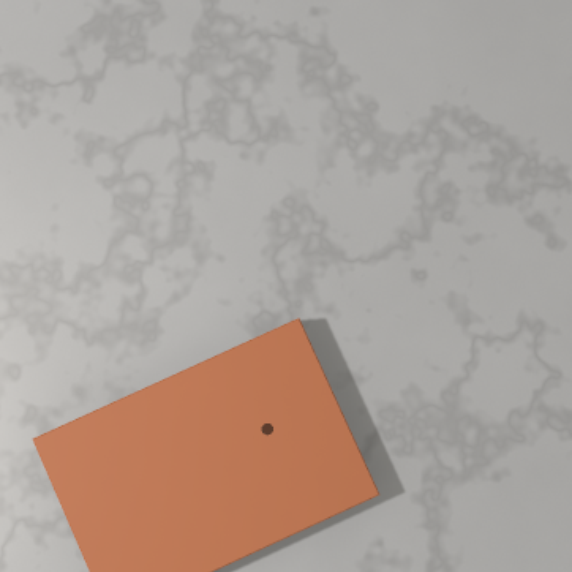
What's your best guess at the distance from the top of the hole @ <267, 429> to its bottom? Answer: 0.7 cm
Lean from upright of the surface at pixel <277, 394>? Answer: 90 deg
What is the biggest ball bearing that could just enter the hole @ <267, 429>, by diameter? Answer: 0.4 cm
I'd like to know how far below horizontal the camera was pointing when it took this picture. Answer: 83 deg
